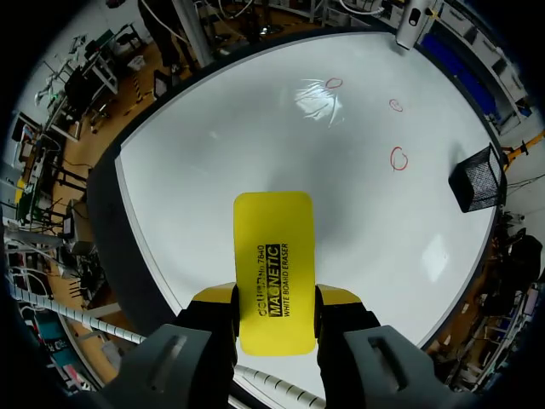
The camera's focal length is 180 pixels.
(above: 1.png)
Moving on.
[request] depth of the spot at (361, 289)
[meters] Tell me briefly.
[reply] Looks like 0.18m.
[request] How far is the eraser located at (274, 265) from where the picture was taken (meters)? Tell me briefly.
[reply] Around 0.09m.
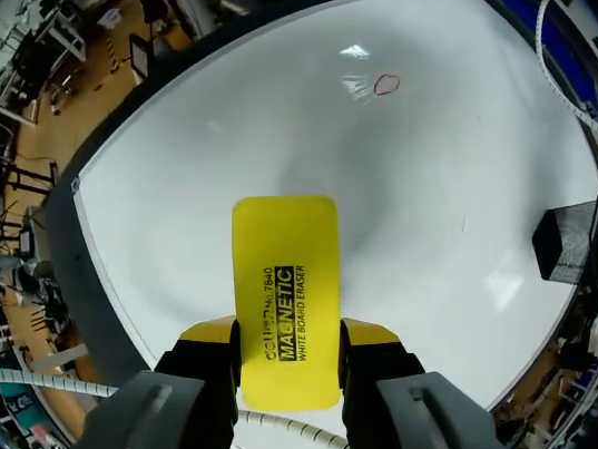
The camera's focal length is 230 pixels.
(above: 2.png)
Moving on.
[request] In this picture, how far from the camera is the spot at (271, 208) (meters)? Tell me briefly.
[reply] About 0.10m.
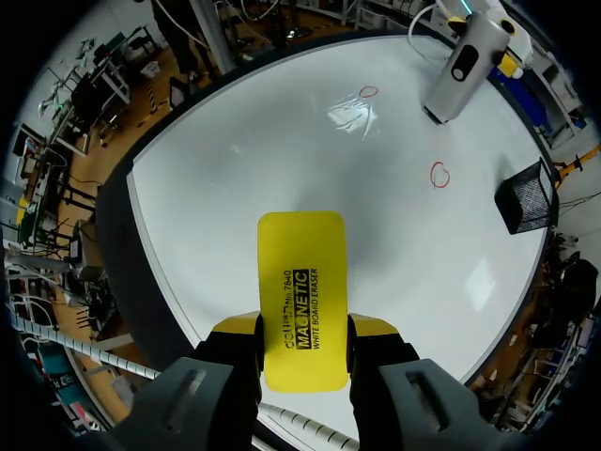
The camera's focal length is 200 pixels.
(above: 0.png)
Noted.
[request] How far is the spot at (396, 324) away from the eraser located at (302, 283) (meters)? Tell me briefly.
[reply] Looks like 0.15m.
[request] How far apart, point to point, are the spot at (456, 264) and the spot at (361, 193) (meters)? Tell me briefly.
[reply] Roughly 0.15m.
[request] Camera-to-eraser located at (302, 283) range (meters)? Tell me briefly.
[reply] 0.10m.
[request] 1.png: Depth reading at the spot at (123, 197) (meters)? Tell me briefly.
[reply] Roughly 0.21m from the viewpoint.
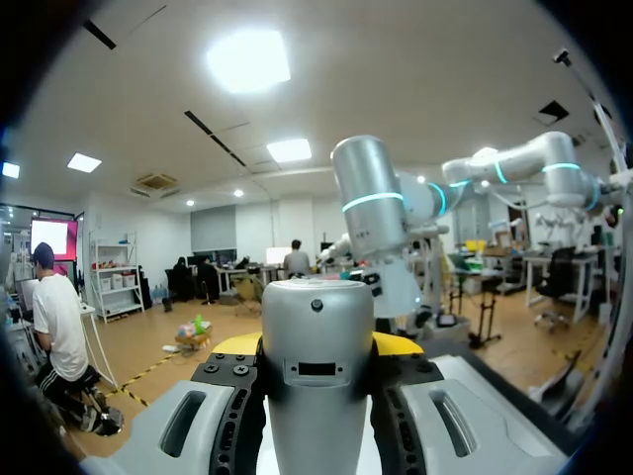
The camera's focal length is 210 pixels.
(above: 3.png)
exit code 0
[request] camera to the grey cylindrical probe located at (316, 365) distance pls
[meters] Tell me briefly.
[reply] Looks like 0.07m.
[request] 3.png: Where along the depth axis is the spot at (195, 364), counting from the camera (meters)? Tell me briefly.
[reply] About 1.60m from the camera.
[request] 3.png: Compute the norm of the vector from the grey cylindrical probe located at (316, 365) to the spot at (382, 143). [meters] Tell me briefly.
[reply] Straight line: 0.34m.
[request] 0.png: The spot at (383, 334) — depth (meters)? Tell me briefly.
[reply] Maybe 0.08m.
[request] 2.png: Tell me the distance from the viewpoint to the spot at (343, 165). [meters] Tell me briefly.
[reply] The spot at (343, 165) sits about 0.19m away.
